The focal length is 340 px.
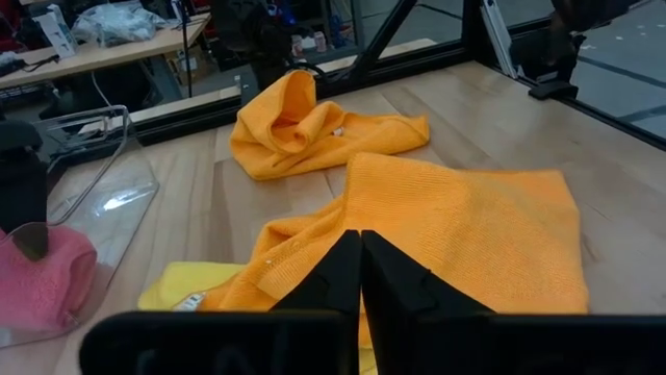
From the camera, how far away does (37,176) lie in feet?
0.884

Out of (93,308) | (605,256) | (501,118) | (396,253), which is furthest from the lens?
(501,118)

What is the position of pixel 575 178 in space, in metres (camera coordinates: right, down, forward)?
(0.240, -0.012, 0.334)

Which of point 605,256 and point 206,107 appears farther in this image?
point 206,107

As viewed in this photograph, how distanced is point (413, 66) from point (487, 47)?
0.131 m

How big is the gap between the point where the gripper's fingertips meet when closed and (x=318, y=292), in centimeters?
4.7

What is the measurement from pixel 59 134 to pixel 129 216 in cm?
26.0

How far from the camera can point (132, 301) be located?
30.0 centimetres

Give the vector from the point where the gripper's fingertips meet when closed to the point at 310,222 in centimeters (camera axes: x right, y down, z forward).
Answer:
(-3.3, 1.0, 20.0)

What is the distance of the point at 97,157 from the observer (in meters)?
0.535

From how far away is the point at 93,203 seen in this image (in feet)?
1.437

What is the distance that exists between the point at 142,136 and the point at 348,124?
34.9cm

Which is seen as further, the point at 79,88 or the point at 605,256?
the point at 79,88

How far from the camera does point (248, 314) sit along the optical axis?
0.036m

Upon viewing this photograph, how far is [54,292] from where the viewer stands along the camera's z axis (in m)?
0.280

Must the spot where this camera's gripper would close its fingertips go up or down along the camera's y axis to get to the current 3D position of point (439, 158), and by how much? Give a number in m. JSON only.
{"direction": "up", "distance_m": 0.056}

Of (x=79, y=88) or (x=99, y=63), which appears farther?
(x=79, y=88)

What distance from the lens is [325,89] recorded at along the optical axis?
58.3 cm

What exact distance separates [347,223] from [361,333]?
0.096 meters

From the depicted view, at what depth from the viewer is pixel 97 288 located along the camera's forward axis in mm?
319

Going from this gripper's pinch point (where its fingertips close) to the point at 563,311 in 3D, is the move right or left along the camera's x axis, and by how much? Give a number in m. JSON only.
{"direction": "right", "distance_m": 0.130}

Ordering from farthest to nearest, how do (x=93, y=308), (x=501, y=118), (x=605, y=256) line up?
(x=501, y=118)
(x=93, y=308)
(x=605, y=256)

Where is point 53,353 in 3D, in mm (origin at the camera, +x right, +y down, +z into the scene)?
(-228, 132, 270)

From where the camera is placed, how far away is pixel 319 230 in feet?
0.919

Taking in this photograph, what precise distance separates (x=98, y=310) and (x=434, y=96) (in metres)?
0.503

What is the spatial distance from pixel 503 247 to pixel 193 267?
0.252m

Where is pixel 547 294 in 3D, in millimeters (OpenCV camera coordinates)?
(135, 66, 212)
